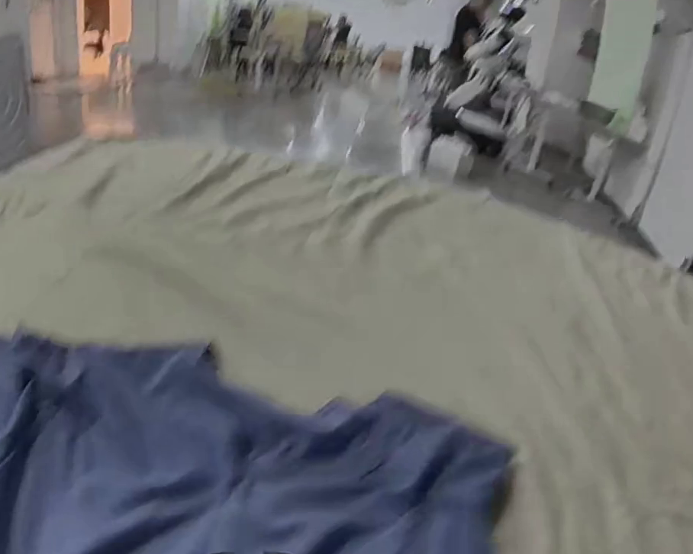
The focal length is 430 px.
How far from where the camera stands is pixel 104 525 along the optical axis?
0.650 feet

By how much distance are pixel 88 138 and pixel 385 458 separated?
1.045 metres

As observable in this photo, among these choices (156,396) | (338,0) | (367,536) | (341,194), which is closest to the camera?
(367,536)

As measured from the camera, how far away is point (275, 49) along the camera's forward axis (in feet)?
18.238

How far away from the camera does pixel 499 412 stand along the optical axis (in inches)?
14.63

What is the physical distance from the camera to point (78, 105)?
4.037 metres

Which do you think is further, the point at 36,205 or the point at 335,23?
the point at 335,23

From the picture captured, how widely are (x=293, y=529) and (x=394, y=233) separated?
19.41 inches

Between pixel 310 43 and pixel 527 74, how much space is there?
320.3 cm

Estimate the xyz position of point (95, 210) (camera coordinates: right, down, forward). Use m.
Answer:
(-0.359, -0.111, 0.564)

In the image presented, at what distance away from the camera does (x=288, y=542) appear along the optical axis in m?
0.220

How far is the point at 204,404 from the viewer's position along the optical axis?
0.966ft

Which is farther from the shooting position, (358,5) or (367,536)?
(358,5)

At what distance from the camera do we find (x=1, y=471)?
19.6 centimetres

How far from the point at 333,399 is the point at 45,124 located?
14.342 ft

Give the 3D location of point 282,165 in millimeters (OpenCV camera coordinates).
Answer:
(-122, -228, 864)

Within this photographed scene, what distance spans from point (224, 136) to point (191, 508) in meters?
3.320

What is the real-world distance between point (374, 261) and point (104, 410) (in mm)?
382

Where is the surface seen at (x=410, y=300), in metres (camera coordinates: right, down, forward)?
(0.074, 0.025, 0.501)

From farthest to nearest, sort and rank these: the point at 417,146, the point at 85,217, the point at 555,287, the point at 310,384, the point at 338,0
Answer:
1. the point at 338,0
2. the point at 417,146
3. the point at 555,287
4. the point at 85,217
5. the point at 310,384

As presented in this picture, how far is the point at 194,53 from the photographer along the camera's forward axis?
19.619 feet

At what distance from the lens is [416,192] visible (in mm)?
865

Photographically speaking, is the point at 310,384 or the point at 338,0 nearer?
the point at 310,384
